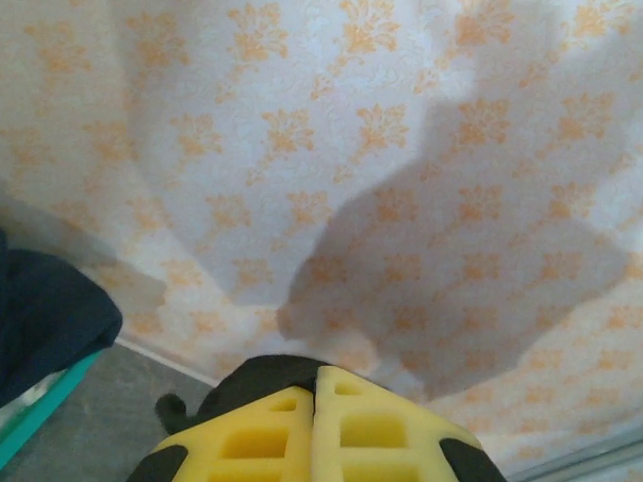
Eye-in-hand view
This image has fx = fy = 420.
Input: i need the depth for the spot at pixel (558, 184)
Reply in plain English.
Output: I'd estimate 441mm.
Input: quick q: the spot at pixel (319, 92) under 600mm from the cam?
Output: Yes.
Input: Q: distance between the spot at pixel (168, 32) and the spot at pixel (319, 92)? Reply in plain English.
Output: Around 143mm, point to point.
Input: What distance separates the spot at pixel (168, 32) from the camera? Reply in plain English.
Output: 362mm or so.
